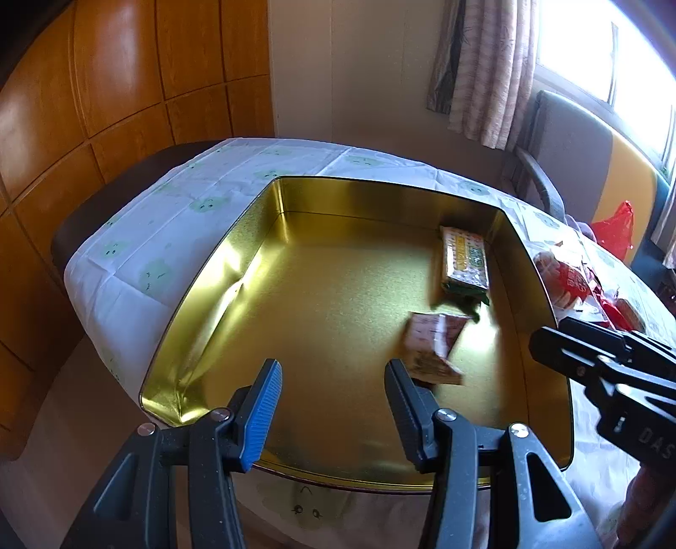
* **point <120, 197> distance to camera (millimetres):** 414
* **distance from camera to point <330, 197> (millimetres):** 288
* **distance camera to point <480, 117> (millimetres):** 714
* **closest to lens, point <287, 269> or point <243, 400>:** point <243, 400>
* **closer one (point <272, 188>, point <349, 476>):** point <349, 476>
